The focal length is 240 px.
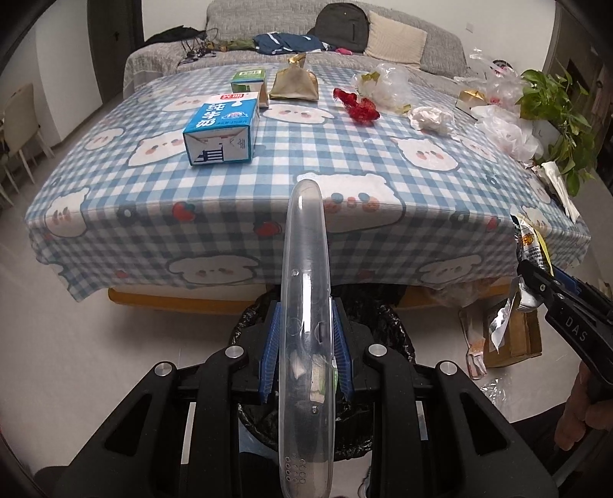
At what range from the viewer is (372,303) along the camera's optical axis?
0.359m

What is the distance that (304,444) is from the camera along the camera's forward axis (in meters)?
0.069

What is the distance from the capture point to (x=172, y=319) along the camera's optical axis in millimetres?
559

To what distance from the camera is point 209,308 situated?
1.425 feet

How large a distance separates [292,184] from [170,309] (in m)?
0.399

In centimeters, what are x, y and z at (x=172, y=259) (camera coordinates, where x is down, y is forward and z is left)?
(0.9, 24.8, 15.5)

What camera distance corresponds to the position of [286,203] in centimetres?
19.3

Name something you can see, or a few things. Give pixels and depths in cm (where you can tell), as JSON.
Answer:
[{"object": "black bag", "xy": [386, 330], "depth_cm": 35.7}, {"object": "checked tablecloth", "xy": [307, 153], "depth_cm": 23.0}, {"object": "clear plastic bag", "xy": [383, 82]}, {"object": "green carton", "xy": [248, 79], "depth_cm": 25.7}, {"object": "red wrapper", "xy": [358, 104], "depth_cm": 29.0}, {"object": "blue milk carton", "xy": [223, 130], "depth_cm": 18.0}]

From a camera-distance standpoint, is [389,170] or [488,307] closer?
[389,170]

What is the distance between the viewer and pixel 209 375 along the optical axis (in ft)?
0.207

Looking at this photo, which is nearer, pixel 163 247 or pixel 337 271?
pixel 163 247

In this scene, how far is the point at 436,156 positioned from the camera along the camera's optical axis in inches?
10.48

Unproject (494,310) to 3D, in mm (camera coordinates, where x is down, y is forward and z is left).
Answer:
(194, 571, -623)

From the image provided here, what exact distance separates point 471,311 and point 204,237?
80.7cm

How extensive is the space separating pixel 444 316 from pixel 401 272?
46.7 cm

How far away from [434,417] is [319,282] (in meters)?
0.091

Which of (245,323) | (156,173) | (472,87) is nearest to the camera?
(156,173)

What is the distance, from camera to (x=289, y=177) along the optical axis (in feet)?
0.673
